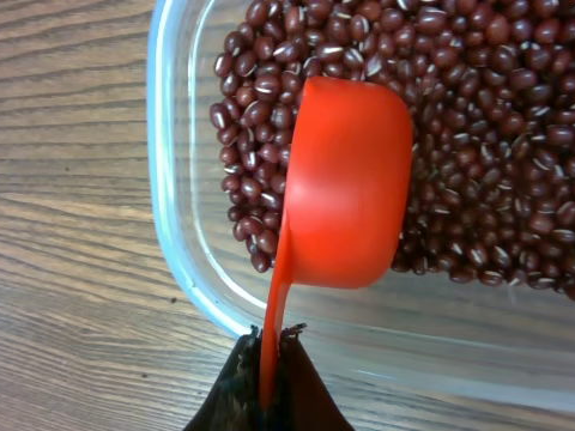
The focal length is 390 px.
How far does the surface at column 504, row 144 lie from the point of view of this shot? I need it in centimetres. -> 12.1 cm
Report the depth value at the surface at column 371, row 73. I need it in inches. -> 4.8 in
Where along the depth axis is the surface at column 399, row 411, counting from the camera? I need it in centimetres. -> 17.8 cm
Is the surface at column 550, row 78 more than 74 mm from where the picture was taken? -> yes
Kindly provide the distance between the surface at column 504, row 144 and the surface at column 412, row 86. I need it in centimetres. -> 3.4 cm
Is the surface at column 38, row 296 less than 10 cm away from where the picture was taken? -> no
